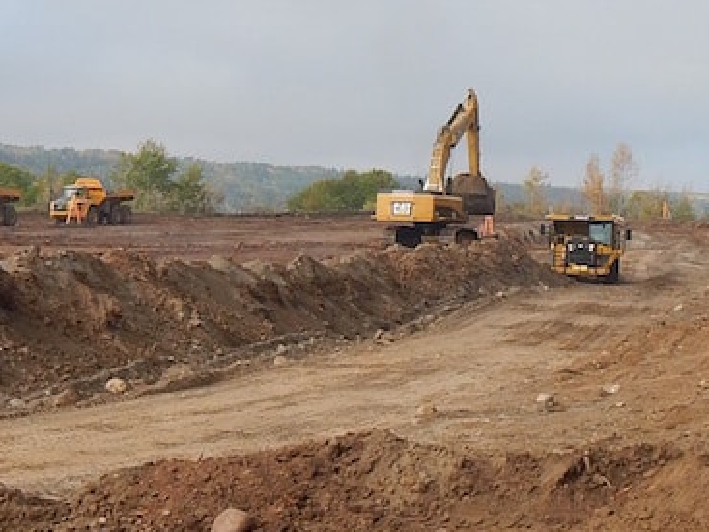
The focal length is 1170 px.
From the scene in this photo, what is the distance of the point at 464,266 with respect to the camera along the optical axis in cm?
2948

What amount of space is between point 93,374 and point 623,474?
8640 millimetres

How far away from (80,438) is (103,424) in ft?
2.60

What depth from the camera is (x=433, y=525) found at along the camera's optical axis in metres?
7.80

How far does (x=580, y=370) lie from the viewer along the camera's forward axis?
16.4 metres

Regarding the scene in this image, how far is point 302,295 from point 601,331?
18.2 feet

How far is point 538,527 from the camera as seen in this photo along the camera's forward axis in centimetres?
766

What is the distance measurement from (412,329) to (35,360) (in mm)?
8808

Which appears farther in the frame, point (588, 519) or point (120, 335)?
point (120, 335)

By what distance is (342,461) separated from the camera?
8.63 m

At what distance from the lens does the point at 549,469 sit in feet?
27.1

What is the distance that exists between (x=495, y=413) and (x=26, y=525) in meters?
5.97

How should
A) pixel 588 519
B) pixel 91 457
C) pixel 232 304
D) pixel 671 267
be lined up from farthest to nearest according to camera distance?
1. pixel 671 267
2. pixel 232 304
3. pixel 91 457
4. pixel 588 519

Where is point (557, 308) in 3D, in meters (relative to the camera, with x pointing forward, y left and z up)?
(25.73, -4.50, -0.96)

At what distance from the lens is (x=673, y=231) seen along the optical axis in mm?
56825

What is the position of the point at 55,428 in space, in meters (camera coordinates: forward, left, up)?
(12.26, 2.91, -1.59)

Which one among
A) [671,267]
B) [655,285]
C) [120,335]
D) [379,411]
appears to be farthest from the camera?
[671,267]

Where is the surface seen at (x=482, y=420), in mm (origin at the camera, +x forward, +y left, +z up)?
(12121, -1321, -1595)

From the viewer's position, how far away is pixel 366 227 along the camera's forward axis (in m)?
53.1

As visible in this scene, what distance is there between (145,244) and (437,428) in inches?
1088

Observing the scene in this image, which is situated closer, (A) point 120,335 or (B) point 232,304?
(A) point 120,335

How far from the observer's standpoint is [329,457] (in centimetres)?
869
